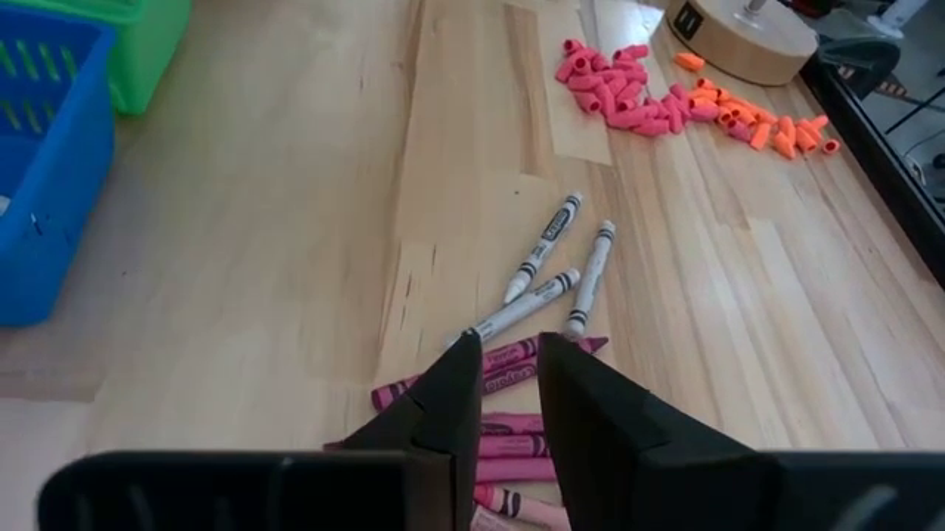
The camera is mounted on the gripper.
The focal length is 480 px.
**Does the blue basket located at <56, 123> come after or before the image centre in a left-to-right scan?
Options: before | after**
before

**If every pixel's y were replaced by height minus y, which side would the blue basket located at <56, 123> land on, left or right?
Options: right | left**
left

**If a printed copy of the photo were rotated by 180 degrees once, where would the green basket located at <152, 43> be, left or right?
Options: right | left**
right

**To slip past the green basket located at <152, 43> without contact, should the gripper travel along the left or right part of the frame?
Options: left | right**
right

